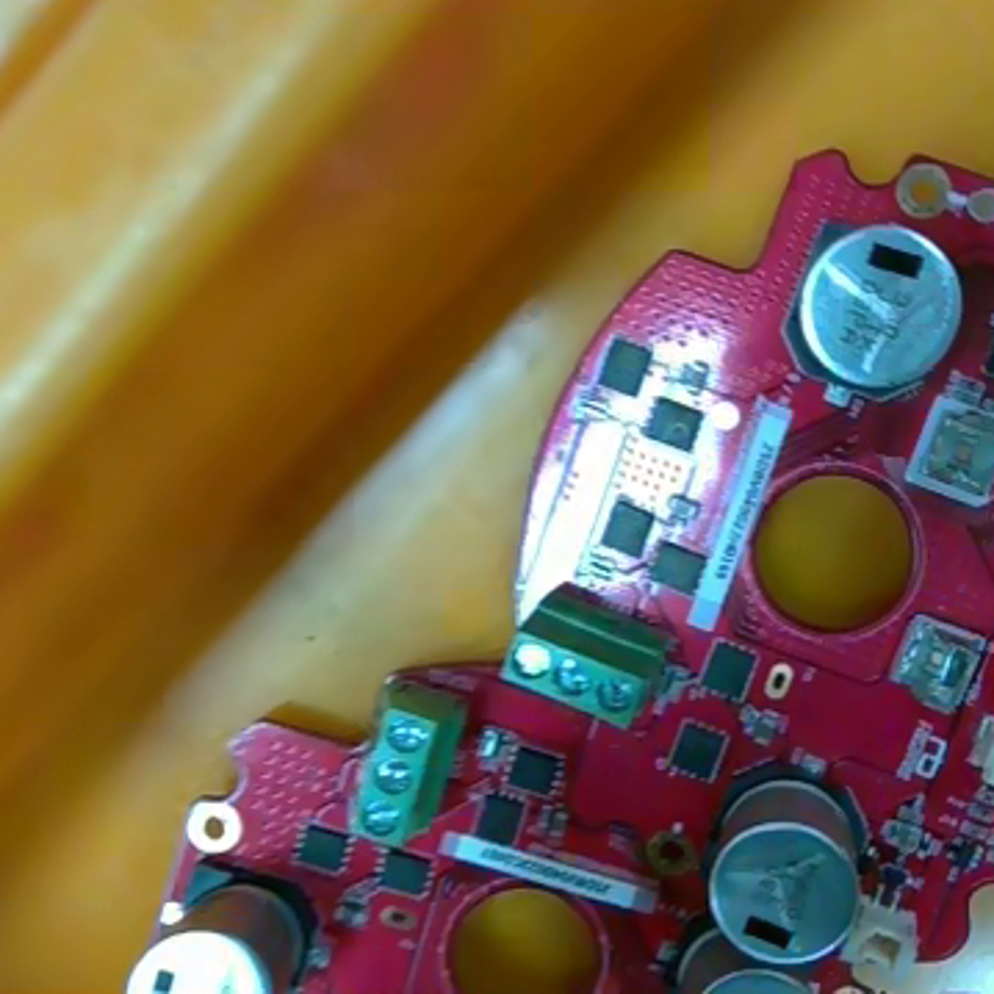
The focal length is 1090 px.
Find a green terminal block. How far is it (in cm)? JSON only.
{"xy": [568, 646], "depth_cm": 12.2}
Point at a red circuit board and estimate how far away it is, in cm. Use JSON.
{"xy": [602, 801], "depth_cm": 13.7}
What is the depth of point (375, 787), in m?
0.124
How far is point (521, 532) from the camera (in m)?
0.135
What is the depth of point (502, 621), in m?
0.137
